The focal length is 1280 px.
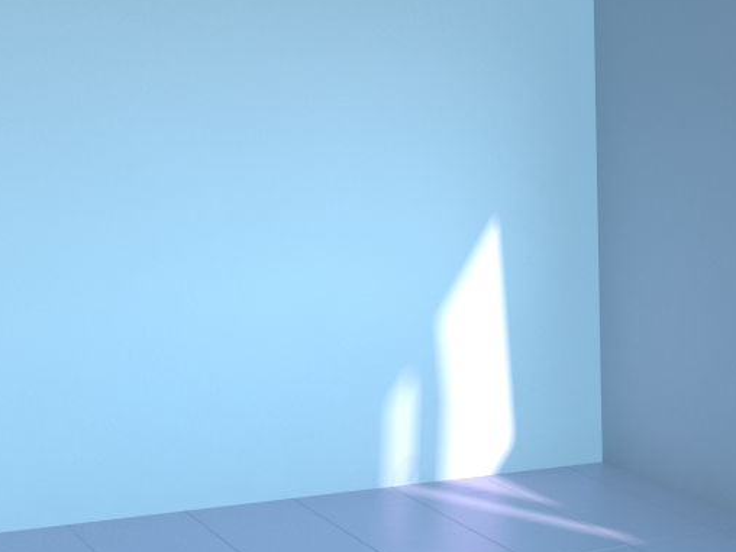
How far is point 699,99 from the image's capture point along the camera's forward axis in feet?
15.2

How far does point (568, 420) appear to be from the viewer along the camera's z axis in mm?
5092

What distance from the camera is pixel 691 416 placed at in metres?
4.70

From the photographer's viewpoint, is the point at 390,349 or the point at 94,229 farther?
the point at 390,349

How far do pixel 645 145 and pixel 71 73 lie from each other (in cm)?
211

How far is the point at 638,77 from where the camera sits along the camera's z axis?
4.93m

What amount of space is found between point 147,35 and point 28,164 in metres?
0.57

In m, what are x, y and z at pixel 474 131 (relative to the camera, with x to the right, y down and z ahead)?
(0.41, -0.55, 4.88)

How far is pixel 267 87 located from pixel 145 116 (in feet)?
1.45

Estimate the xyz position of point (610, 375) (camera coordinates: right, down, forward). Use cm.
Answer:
(98, 40, 511)

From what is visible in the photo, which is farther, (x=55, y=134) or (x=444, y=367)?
(x=444, y=367)

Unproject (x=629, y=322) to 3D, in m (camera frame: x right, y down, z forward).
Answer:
(1.03, 0.18, 5.00)

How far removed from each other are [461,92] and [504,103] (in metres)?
0.20

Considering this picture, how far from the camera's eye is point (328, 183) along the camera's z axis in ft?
15.1

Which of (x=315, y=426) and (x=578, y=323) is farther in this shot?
(x=578, y=323)

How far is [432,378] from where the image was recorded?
4788 millimetres

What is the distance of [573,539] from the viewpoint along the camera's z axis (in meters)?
4.20

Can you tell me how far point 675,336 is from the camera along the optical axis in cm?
477

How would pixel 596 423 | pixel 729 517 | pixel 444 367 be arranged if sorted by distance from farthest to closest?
pixel 596 423 → pixel 444 367 → pixel 729 517

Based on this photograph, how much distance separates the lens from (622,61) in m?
5.00

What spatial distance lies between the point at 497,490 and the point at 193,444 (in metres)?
1.14

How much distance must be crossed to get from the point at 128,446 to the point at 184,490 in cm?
25

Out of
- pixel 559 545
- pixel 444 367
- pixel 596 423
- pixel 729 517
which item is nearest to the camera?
pixel 559 545
